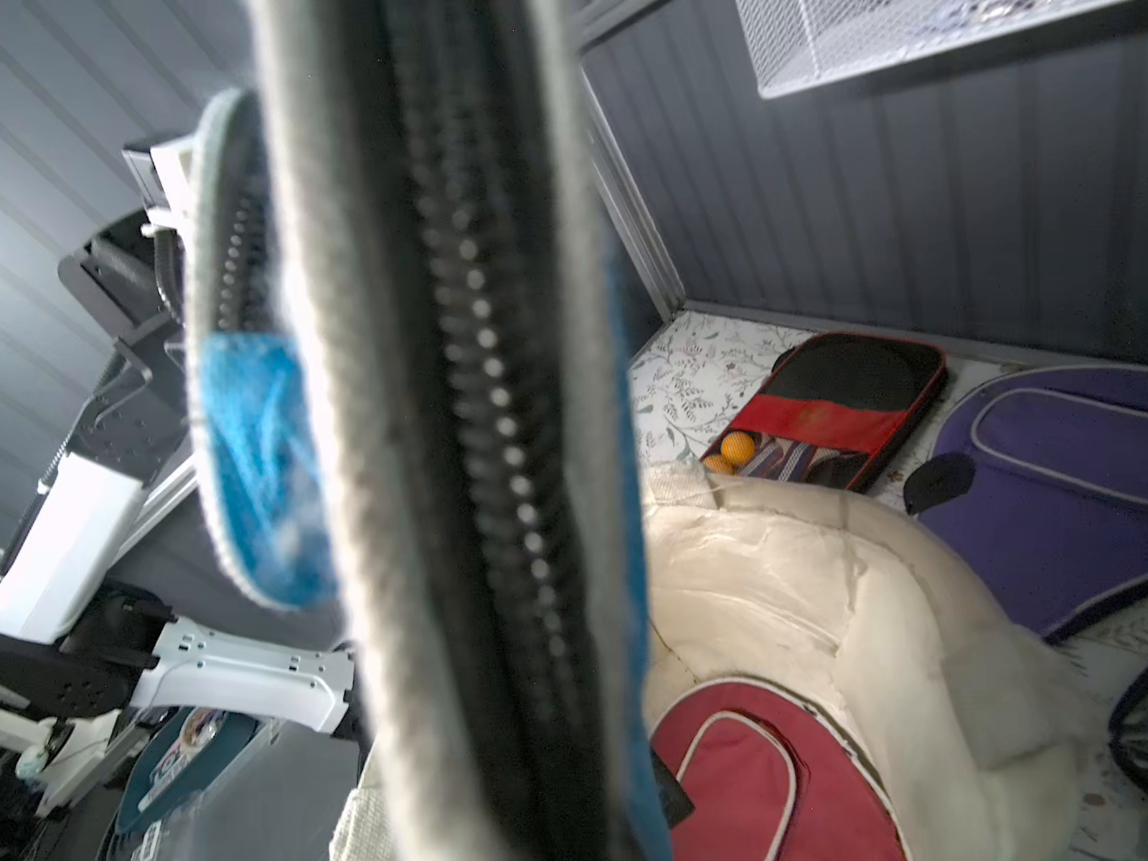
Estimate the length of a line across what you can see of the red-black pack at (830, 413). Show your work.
Real span ≈ 17.7 cm
Edge pixels: (774, 369), (888, 459)
Span in pixels = √((888 − 774)² + (459 − 369)²) = 145 px
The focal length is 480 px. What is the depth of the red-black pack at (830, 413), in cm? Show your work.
Depth = focal length × real span / span in pixels = 480 × 17.7 / 145 = 58.6 cm
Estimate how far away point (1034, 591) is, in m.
0.371
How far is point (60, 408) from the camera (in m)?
0.597
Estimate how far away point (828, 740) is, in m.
0.354
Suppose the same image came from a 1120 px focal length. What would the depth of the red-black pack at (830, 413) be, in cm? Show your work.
Depth = focal length × real span / span in pixels = 1120 × 17.7 / 145 = 136.7 cm
